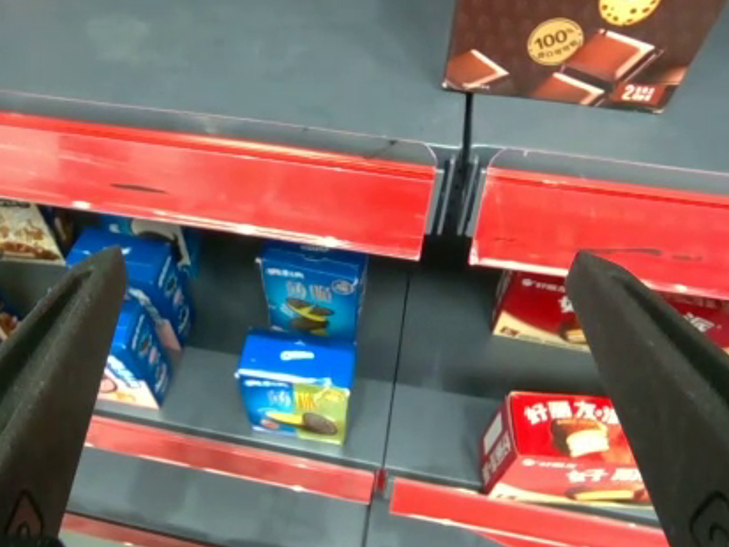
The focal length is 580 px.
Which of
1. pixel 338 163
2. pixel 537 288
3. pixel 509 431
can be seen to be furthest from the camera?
pixel 537 288

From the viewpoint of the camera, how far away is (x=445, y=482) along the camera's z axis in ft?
1.86

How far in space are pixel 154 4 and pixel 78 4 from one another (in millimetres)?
40

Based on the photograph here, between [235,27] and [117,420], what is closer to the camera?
[235,27]

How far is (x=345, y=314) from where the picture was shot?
0.58 metres

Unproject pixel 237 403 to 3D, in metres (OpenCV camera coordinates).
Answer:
(-0.134, 0.136, 0.593)

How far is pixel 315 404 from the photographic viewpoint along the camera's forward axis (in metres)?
0.51

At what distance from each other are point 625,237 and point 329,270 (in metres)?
0.34

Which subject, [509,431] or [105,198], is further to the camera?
[509,431]

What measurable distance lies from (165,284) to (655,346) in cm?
51.8

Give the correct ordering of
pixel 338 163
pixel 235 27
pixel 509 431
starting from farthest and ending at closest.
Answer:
pixel 509 431 → pixel 235 27 → pixel 338 163

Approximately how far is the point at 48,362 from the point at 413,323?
585mm

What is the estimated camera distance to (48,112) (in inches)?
9.55

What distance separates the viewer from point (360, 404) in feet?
1.98

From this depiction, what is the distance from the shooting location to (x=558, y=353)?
64.6 centimetres

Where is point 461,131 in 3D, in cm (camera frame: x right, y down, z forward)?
(3.8, -5.6, 23.3)

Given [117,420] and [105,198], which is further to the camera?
[117,420]

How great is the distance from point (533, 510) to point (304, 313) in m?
0.29

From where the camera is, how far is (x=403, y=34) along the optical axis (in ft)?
0.89

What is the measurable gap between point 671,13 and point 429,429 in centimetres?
46.0

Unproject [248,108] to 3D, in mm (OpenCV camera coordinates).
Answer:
(-49, -69, 239)

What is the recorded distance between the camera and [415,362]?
2.078ft

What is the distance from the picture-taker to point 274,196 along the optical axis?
242 mm
